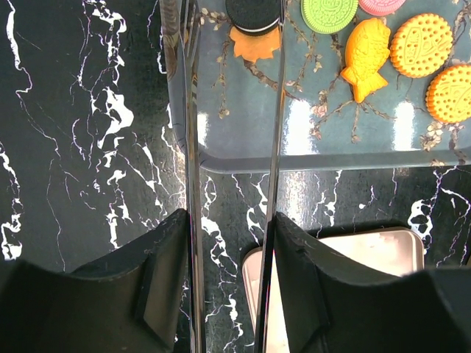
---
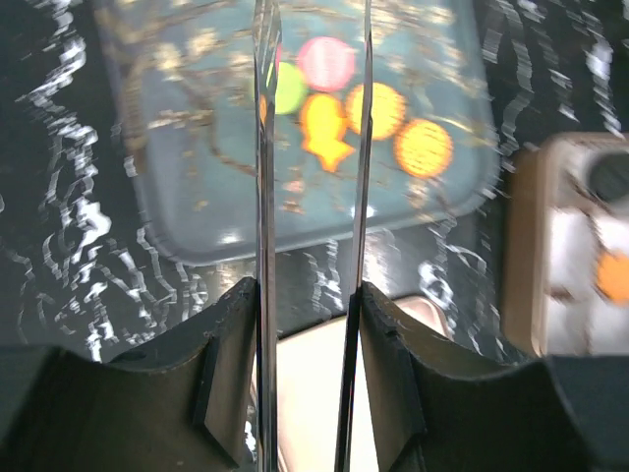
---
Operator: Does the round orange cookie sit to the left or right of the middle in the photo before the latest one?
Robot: Right
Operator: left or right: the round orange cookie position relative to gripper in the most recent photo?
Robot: Right
